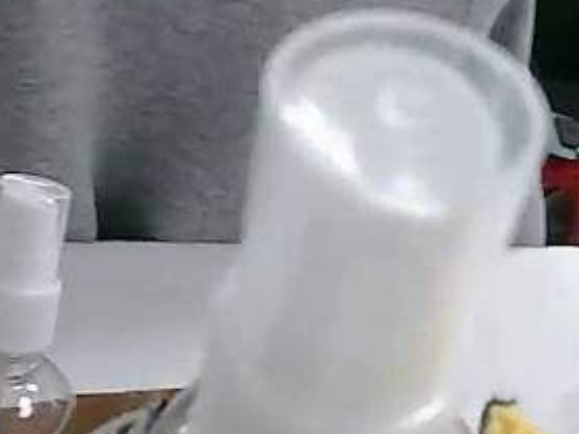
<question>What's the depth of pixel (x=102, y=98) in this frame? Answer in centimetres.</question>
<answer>47.3cm</answer>
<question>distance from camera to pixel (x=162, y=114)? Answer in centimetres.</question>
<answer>49.3cm</answer>
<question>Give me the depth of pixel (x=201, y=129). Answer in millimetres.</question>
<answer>505mm</answer>
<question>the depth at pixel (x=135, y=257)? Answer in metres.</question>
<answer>0.502m</answer>
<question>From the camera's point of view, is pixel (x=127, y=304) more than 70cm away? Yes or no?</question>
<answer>no</answer>
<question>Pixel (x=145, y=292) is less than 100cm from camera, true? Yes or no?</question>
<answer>yes</answer>
